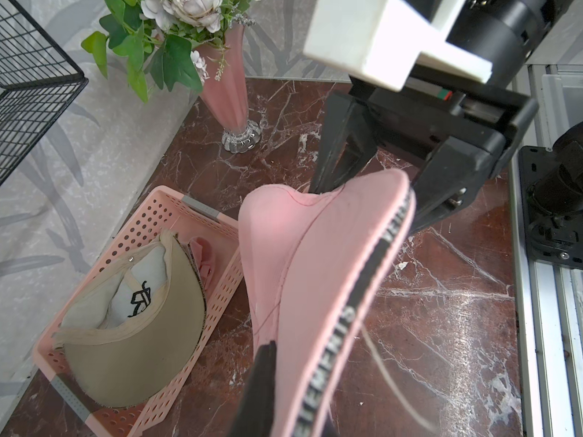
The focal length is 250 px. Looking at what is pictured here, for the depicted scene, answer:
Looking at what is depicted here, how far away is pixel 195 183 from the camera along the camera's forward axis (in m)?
0.537

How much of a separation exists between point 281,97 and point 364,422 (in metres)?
0.619

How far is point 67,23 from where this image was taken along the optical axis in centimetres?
40.2

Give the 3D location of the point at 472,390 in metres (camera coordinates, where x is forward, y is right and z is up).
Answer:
(0.325, 0.230, -0.205)

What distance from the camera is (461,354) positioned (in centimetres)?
34.3

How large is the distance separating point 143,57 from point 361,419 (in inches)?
19.56

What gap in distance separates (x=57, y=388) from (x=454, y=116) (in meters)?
0.503

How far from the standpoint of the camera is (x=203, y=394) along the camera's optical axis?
361 millimetres

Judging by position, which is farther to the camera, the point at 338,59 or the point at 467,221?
the point at 467,221

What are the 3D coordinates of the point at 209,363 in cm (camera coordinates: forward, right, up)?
(37.9, -12.8, -21.1)

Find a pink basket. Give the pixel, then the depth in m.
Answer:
[167,197], 0.449 m

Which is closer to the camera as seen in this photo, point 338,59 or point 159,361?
point 338,59

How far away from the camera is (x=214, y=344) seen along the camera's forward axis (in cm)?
38.9

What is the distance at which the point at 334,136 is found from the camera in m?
0.163

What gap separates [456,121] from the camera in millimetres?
123

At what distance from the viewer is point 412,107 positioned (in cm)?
13.5

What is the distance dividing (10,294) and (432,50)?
24.27 inches

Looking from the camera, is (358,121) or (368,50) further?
(358,121)

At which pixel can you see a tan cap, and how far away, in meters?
(144, 341), 0.304 meters
